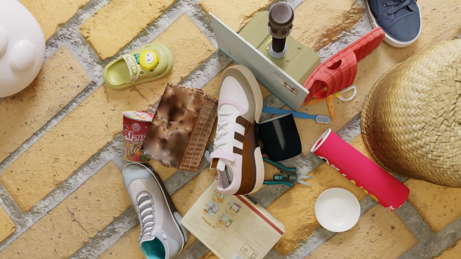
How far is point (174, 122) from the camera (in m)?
0.715
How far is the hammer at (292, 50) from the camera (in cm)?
64.9
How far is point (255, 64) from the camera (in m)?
0.717
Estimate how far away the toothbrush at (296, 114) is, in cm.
79.7
